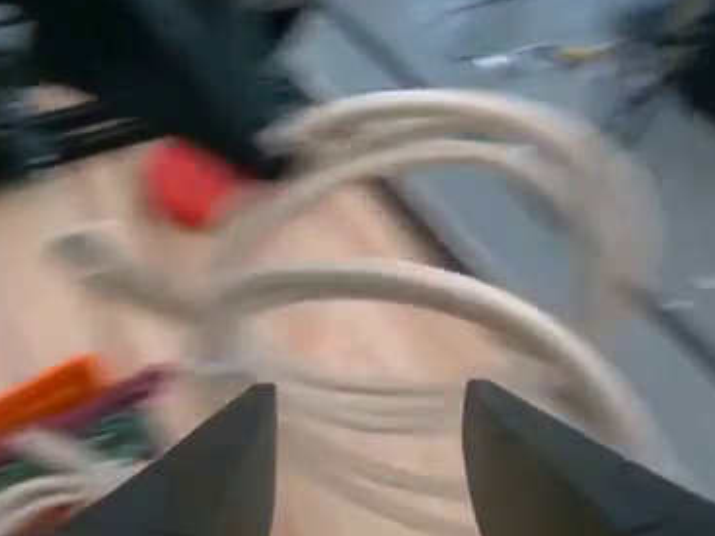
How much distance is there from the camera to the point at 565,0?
3.02 meters

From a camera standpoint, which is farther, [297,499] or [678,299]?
[678,299]

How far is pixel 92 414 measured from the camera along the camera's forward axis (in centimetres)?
38.0

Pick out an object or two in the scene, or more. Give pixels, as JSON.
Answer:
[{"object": "coil", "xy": [478, 297]}]

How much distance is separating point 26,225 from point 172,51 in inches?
20.87

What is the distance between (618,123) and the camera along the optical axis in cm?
217.1

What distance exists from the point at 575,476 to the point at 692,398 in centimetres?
173.8

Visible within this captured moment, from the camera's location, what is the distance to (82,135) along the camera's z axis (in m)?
0.69

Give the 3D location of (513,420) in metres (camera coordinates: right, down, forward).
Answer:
(0.022, 0.022, 0.090)

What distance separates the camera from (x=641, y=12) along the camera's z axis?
2.88 m

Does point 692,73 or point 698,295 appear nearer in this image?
point 698,295

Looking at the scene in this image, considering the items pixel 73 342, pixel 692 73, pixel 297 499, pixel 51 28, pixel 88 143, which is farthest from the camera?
pixel 692 73

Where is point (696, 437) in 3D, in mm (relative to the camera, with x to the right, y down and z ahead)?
(795, 401, 1518)

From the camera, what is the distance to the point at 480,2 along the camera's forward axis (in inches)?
116.09

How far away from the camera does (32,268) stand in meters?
0.58

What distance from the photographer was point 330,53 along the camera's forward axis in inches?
100.54

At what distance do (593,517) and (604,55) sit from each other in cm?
294.3

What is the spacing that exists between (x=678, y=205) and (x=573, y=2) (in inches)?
54.46
